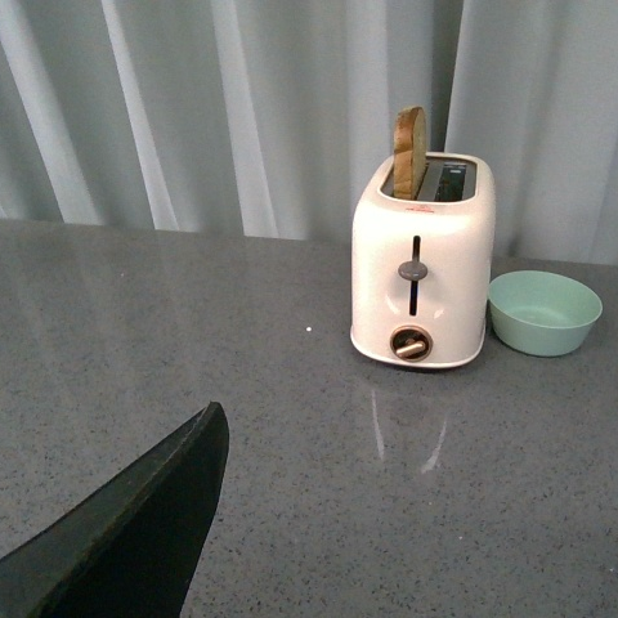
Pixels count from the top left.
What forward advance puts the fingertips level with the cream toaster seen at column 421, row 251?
0.320 metres.
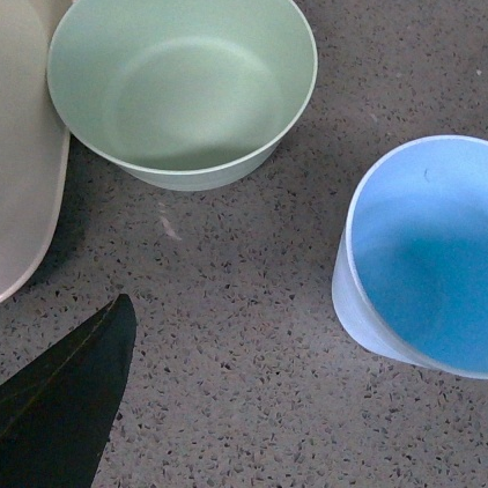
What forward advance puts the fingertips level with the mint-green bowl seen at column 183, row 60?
0.189 metres.
